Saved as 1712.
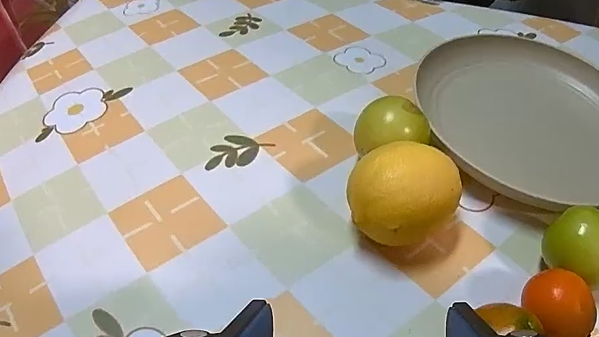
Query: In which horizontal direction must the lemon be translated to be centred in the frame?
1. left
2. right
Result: 1. left
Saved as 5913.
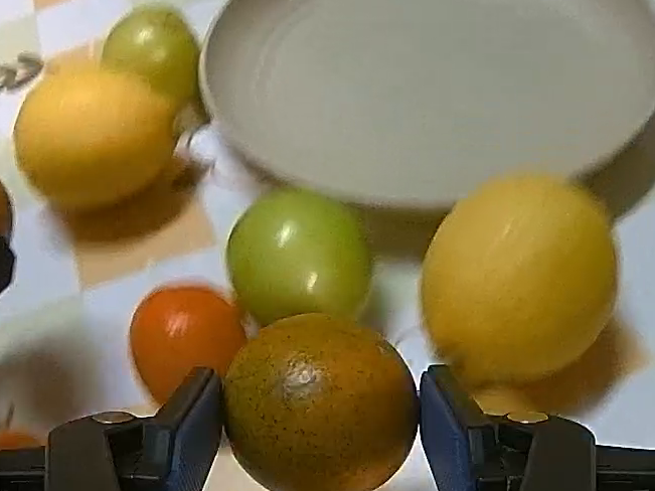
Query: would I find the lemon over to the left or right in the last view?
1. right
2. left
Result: 1. right
